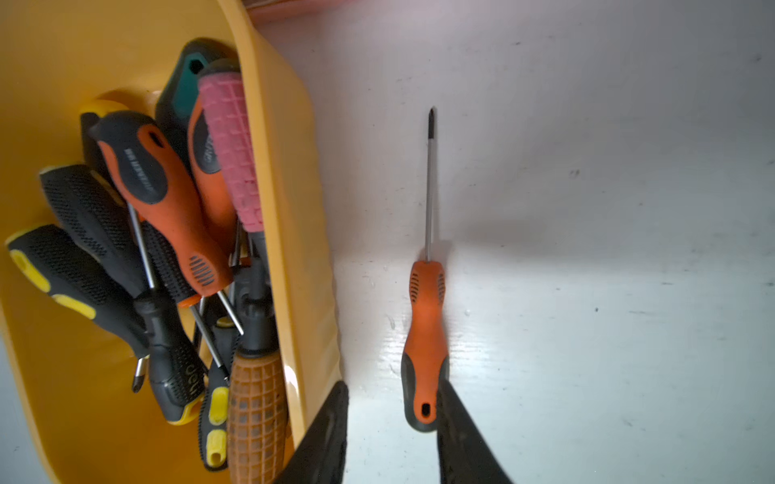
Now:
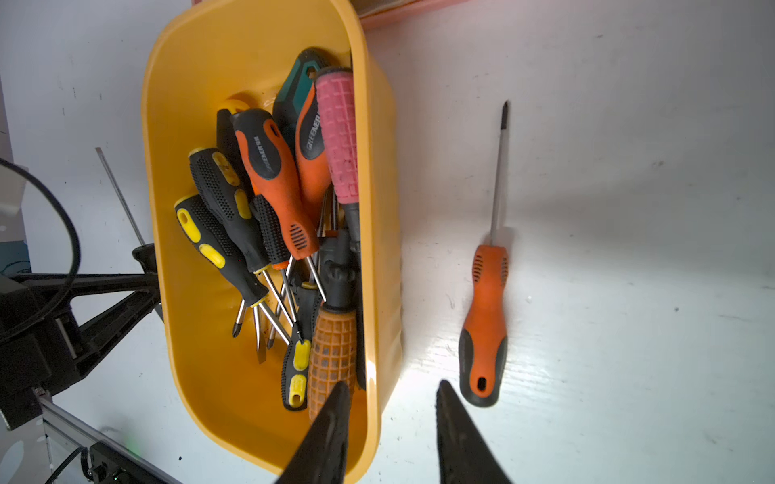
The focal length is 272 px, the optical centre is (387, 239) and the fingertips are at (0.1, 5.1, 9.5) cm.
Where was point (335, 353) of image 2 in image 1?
[255, 405]
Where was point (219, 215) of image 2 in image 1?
[89, 251]
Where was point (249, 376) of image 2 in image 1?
[156, 437]
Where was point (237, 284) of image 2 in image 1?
[120, 334]
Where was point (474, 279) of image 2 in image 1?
[412, 299]
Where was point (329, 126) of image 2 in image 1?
[221, 140]
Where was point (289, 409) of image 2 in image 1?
[209, 469]
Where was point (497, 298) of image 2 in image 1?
[435, 317]
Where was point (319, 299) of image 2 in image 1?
[238, 339]
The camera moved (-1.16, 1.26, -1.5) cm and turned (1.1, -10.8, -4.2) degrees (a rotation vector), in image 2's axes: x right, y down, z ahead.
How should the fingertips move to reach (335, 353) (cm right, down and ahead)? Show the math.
In image 1: (255, 405)
Lens distortion: small
Corrected for the turn = (255, 405) rotated by (-1.1, 10.8, 4.2) degrees = (302, 392)
Disparity in y = 392 - 353 = 39 px
Pixels from centre = 392 - 239 = 153 px
Depth = (focal length * move down - pixels from centre * move ahead) / disparity = (272 * 1.26 - 153 * (-1.5)) / 39 = (342.72 - (-229.5)) / 39 = 572.22 / 39 = 14.7 cm
Right of the camera ~ -2.8 cm
Down from the camera ~ 5.7 cm
Offset = (right, down, depth) - fingertips = (-2.8, 5.7, 14.7) - (0.1, 5.1, 9.5) = (-2.9, 0.6, 5.2) cm
Between the fingers? no
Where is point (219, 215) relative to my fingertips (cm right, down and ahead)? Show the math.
In image 1: (89, 251)
Lens distortion: small
Corrected for the turn = (89, 251) rotated by (-1.1, 10.8, 4.2) degrees = (183, 237)
Disparity in x = 183 - 219 = -36 px
Pixels from centre = 183 - 387 = -204 px
Depth = (focal length * move right - pixels from centre * move ahead) / disparity = (272 * (-1.16) - (-204) * (-1.5)) / (-36) = (-315.52 - 306) / (-36) = -621.52 / (-36) = 17.3 cm
Right of the camera = (x - centre x) * depth / focal length = (219 - 387) * 17.3 / 272 = -10.7 cm
Down from the camera = (y - centre y) * depth / focal length = (215 - 239) * 17.3 / 272 = -1.5 cm
Offset = (right, down, depth) - fingertips = (-10.7, -1.5, 17.3) - (0.1, 5.1, 9.5) = (-10.8, -6.6, 7.8) cm
Between the fingers? no
